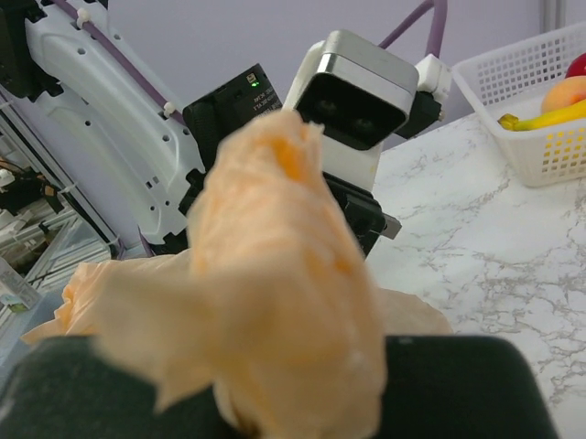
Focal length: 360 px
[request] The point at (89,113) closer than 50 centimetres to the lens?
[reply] Yes
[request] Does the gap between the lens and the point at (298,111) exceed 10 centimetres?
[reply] Yes
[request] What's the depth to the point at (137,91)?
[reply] 30.2 centimetres
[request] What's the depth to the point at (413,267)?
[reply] 45.2 centimetres
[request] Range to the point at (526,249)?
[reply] 41.0 centimetres
